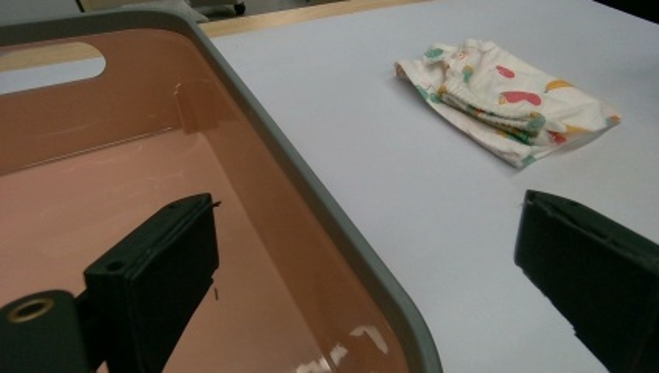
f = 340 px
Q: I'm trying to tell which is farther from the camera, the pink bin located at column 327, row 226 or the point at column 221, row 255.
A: the point at column 221, row 255
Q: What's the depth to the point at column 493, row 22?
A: roughly 0.454m
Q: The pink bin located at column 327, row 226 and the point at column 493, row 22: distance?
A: roughly 0.473m
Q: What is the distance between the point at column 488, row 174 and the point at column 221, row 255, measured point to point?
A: roughly 0.197m
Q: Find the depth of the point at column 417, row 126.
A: roughly 0.287m
